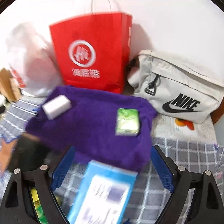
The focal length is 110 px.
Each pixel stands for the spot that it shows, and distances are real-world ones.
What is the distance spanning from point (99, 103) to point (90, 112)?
0.042m

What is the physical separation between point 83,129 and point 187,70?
1.087 ft

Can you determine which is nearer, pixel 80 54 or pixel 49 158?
pixel 49 158

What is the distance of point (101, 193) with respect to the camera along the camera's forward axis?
13.4 centimetres

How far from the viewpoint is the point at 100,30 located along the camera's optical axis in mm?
201

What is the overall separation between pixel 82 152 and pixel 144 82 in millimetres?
254

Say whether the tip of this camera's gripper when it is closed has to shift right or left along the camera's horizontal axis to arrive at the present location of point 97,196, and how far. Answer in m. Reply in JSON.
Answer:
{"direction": "left", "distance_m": 0.027}

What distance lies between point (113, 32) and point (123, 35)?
0.086ft

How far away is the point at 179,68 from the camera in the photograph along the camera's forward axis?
22.4cm

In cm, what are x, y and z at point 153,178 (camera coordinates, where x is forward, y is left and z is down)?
(19.2, -9.4, 14.8)

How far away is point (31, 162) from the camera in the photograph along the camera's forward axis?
16.5cm

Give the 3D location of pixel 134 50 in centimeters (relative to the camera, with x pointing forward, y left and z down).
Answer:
(32.7, -7.9, -22.1)

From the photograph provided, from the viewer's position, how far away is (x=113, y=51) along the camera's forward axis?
239 millimetres

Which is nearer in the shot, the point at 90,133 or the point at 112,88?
the point at 90,133

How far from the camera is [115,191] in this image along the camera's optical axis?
136 mm

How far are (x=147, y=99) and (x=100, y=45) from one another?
0.200 metres

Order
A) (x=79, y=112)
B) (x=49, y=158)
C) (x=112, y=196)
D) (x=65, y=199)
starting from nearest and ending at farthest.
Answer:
(x=112, y=196), (x=65, y=199), (x=49, y=158), (x=79, y=112)

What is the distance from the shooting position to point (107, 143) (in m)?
0.252

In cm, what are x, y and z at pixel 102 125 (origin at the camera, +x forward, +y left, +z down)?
(28.7, 2.6, 3.7)

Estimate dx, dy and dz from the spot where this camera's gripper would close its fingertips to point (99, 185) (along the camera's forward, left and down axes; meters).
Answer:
(0.016, 0.023, 0.078)

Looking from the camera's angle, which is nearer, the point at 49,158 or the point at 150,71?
the point at 49,158

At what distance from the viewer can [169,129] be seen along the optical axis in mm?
283

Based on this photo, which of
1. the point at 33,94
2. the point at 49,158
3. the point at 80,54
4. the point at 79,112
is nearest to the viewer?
the point at 49,158

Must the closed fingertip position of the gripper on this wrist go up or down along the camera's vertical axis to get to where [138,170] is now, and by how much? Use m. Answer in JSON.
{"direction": "down", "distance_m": 0.067}

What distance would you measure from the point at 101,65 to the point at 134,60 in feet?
0.390

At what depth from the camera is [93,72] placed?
0.985 ft

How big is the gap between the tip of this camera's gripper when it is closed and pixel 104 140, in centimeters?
13.5
